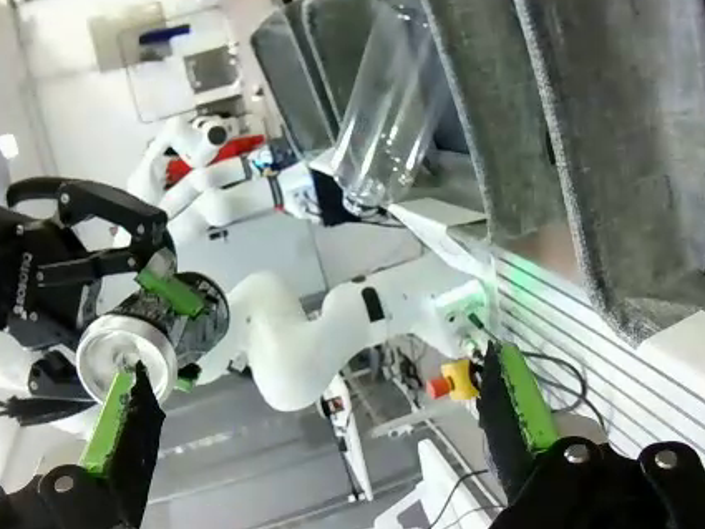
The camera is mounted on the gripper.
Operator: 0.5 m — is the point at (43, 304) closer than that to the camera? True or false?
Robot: True
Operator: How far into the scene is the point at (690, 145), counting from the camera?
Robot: 26.3 cm
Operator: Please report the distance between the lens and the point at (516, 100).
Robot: 31.3 cm
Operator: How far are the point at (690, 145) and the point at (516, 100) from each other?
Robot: 9.8 cm
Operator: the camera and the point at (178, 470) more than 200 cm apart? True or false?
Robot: True
